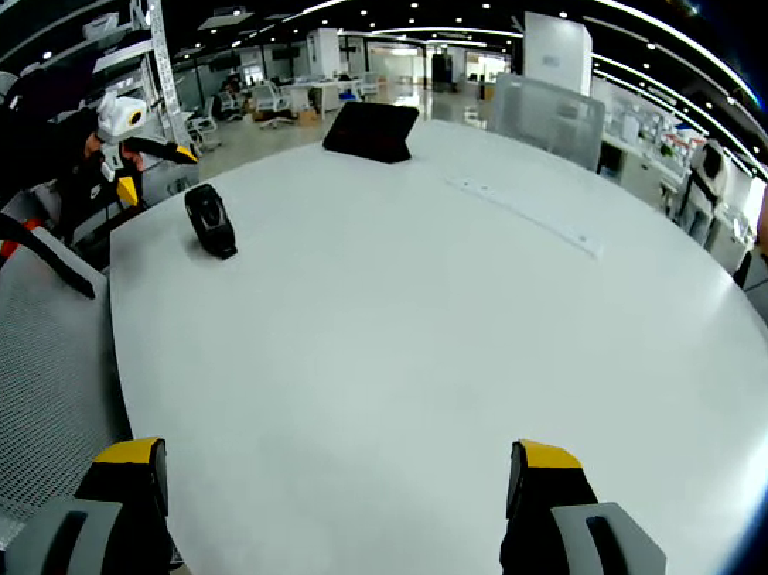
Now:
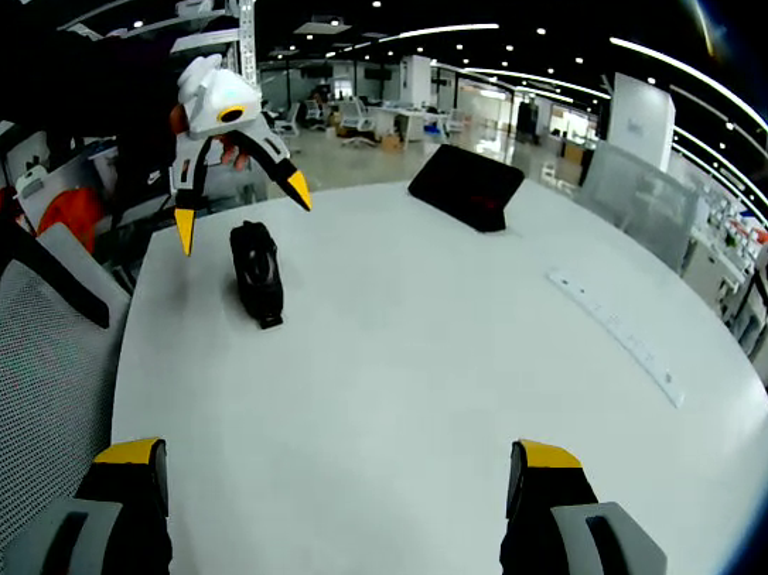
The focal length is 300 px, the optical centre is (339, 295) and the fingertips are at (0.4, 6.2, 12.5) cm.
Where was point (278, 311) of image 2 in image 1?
[232, 244]
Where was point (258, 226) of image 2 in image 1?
[205, 186]
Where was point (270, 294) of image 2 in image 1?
[224, 233]
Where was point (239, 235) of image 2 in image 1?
[192, 194]
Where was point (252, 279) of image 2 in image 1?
[208, 222]
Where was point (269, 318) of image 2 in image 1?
[226, 250]
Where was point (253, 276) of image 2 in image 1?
[209, 220]
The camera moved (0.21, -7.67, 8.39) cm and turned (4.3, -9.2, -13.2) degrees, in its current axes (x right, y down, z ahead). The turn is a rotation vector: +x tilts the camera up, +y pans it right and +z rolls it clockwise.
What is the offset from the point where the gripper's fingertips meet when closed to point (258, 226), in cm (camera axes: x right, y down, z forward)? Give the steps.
Match in image 1: (205, 186)
Lens distortion: too large to triangulate
Depth by eye ≈ 32.3 cm
Right of the camera ≈ -9.1 cm
Down from the camera ≈ -7.8 cm
Offset = (right, down, depth) − fingertips = (-9.1, -7.8, 32.3) − (0.4, 6.2, 12.5) = (-9.5, -14.0, 19.8) cm
If I closed now, would that point be between the fingertips? no
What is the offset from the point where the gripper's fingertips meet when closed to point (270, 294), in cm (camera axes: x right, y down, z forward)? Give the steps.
Match in image 1: (224, 233)
Lens distortion: too large to triangulate
Depth by eye ≈ 30.6 cm
Right of the camera = (x − centre x) × depth / focal length = (270 − 339) × 30.6 / 300 = -7.0 cm
Down from the camera = (y − centre y) × depth / focal length = (294 − 295) × 30.6 / 300 = -0.1 cm
Offset = (right, down, depth) − fingertips = (-7.0, -0.1, 30.6) − (0.4, 6.2, 12.5) = (-7.4, -6.3, 18.1) cm
If I closed now, would that point be between the fingertips? no
